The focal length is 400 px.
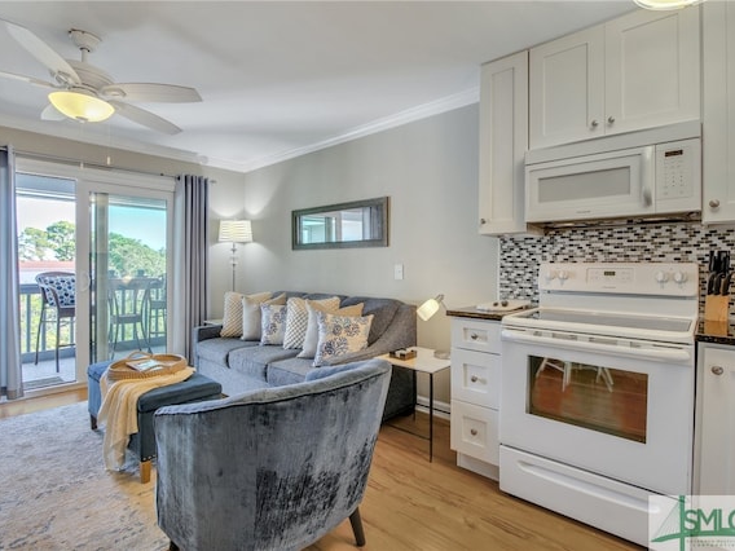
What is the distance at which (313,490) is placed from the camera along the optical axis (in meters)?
1.39

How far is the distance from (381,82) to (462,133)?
2.28 feet

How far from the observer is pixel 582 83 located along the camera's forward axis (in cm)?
204

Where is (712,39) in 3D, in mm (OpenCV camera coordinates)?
(1483, -1016, 1701)

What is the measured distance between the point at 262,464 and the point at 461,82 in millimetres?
2574

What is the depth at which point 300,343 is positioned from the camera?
10.6ft

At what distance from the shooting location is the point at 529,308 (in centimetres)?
243

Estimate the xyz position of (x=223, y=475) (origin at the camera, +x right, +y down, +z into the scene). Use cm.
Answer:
(-45, 62, 123)

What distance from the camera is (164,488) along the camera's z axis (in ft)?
4.62

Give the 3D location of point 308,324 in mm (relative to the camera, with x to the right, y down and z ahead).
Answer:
(-463, 381, 3105)

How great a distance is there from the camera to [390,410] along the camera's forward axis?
286 centimetres

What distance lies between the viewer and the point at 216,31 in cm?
210

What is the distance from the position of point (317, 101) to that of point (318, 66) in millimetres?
537

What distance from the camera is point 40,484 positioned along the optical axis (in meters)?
2.12

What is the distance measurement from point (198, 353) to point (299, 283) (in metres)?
1.20

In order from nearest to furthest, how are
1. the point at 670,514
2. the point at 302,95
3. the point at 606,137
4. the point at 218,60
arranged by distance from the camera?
the point at 670,514
the point at 606,137
the point at 218,60
the point at 302,95

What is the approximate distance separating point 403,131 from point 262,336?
216 cm

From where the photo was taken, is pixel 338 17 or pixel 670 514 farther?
pixel 338 17

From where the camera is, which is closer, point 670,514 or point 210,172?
point 670,514

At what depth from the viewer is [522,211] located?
225 centimetres

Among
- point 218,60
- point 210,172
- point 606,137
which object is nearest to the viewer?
point 606,137

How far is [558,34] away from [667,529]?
7.76 feet

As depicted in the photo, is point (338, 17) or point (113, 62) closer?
point (338, 17)
